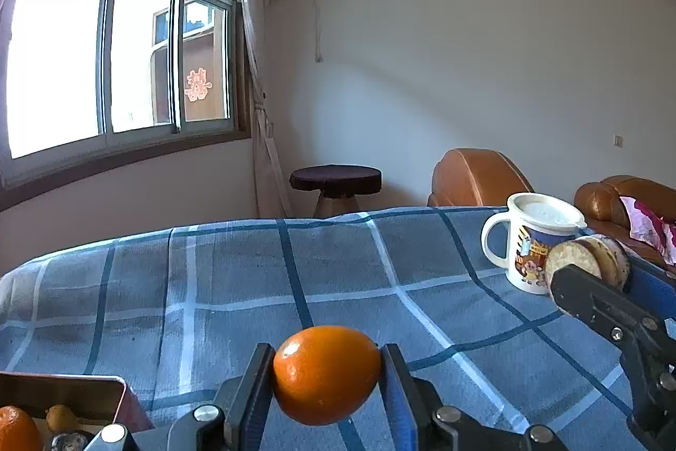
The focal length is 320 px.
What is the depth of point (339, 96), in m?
2.234
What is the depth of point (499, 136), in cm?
202.3
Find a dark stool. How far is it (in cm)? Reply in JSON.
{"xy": [339, 183], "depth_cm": 199.3}
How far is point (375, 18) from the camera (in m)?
1.869
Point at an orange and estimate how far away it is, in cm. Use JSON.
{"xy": [327, 370], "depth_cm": 9.7}
